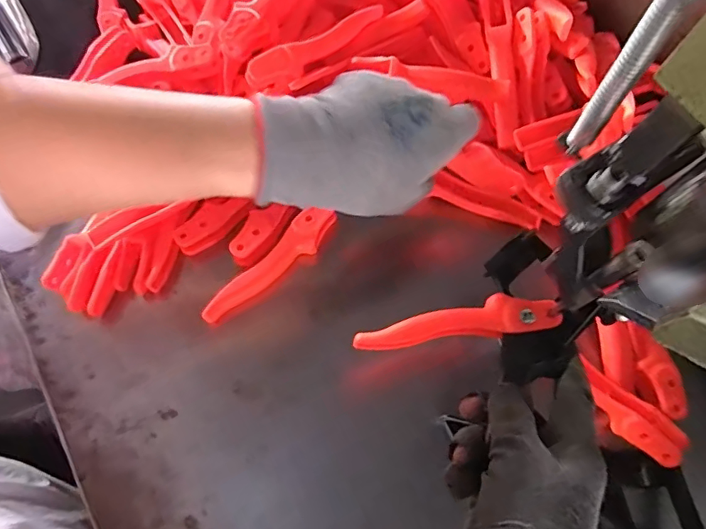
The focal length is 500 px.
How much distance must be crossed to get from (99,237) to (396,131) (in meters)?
0.24

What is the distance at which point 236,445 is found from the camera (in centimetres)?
34.2

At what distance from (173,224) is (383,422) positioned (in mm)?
217

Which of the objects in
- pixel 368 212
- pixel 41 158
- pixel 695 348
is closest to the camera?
pixel 695 348

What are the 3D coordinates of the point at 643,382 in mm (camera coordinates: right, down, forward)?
(206, 83, 353)

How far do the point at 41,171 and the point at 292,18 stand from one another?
0.910 ft

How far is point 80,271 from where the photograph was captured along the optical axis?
36.5cm

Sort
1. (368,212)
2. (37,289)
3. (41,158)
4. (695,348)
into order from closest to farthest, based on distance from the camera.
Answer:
(695,348)
(41,158)
(368,212)
(37,289)

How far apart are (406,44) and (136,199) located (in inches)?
10.93

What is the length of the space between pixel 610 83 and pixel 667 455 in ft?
0.84

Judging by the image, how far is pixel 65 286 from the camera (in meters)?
0.36

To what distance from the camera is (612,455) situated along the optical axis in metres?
0.34

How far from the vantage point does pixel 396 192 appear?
28.6cm

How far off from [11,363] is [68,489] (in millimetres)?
618

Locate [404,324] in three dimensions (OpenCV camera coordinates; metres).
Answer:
(0.031, 0.037, 0.305)

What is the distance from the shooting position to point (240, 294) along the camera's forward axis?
37.0 cm

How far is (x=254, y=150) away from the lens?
240 millimetres

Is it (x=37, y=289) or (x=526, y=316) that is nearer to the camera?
(x=526, y=316)

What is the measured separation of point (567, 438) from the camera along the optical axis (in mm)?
262

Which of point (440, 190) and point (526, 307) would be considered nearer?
point (526, 307)

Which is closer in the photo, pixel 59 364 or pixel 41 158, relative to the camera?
pixel 41 158

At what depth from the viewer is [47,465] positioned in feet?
1.35

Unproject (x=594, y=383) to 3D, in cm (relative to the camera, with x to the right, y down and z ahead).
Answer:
(17.1, 8.4, 35.3)
